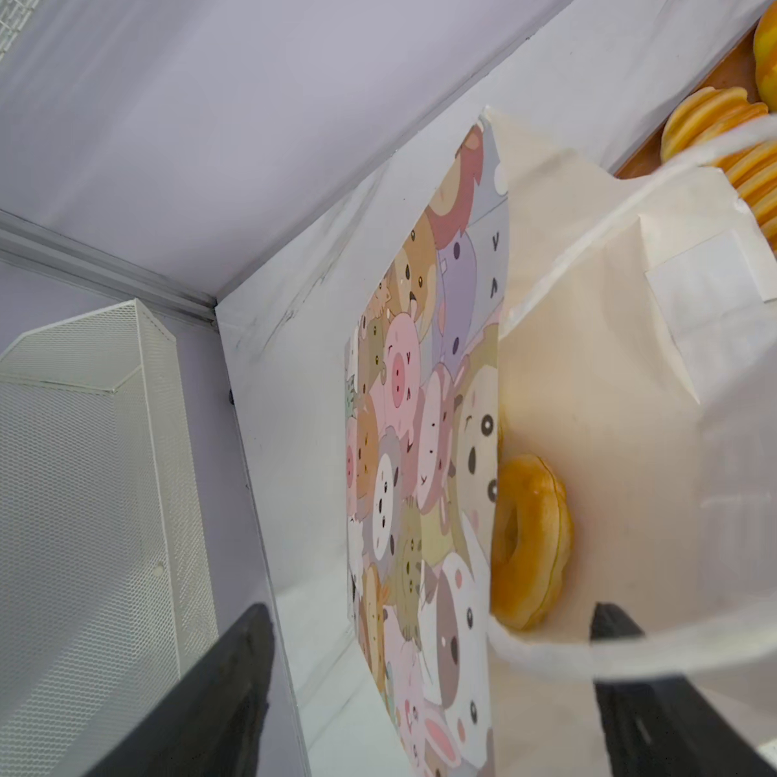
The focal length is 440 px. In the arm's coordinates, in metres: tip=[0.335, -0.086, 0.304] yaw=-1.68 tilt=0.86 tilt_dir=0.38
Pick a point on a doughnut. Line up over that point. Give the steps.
Doughnut: pixel (529, 538)
Going straight down, the gripper lands at: (476, 612)
Gap right in the picture ≈ -0.031 m, ignoring height (the point only appears right of the landing spot because of the viewpoint)
Gap up in the picture ≈ 0.009 m
Picture right, in the arm's axes = (cos(yaw), sin(yaw)) = (cos(-1.68), sin(-1.68)) = (-0.109, -0.994)
Picture up, in the arm's axes = (-sin(yaw), cos(yaw)) = (0.994, -0.109)
Move = gap right × picture right + gap up × picture up = -0.031 × (-0.109, -0.994) + 0.009 × (0.994, -0.109) = (0.012, 0.030) m
New position = tip + move = (0.335, -0.086) + (0.012, 0.030) = (0.347, -0.056) m
Length of the move = √(0.012² + 0.030²) = 0.032 m
Lined up already (within 0.02 m)? 0.032 ≥ 0.02, so no
